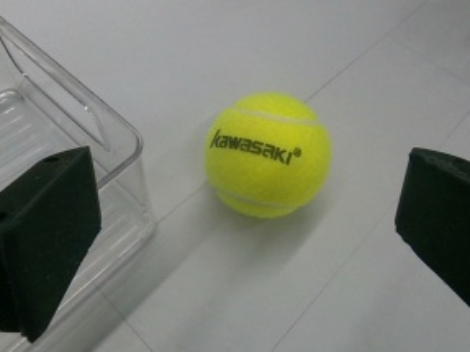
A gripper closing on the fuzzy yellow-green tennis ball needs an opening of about 6 centimeters.
